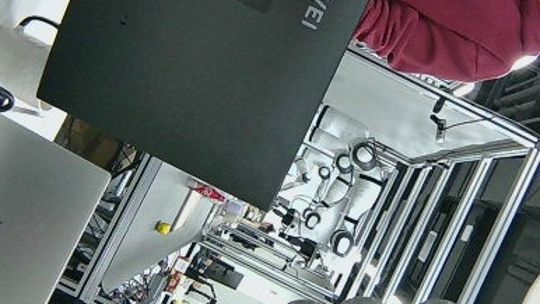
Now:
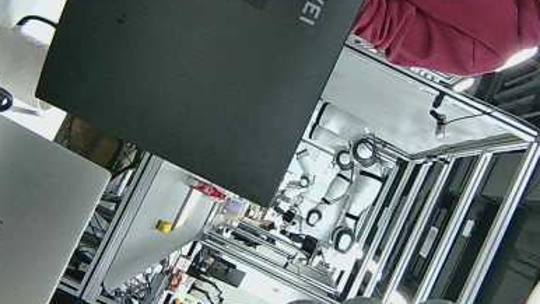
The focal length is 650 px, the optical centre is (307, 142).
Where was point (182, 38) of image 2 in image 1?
[184, 41]
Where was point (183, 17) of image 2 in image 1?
[186, 20]
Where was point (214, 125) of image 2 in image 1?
[215, 128]
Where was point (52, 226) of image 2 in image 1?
[51, 226]
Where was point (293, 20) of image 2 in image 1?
[295, 24]
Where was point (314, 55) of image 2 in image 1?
[315, 59]
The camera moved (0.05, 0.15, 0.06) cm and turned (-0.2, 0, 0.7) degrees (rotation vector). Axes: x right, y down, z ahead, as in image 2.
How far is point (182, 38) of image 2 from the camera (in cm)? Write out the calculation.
Same point in image 1: (184, 41)
Lens distortion: small
With the camera's turn undone = (184, 41) rotated by (0.2, 0, -0.7) degrees = (183, 40)
Disparity in y = 40 − 38 = 2 px, too small to triangulate
Depth ≈ 74.3 cm
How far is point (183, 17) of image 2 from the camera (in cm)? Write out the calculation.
Same point in image 1: (186, 20)
Lens distortion: small
With the camera's turn undone = (186, 20) rotated by (0.2, 0, -0.7) degrees = (184, 19)
Disparity in y = 19 − 17 = 2 px, too small to triangulate
Depth ≈ 74.1 cm
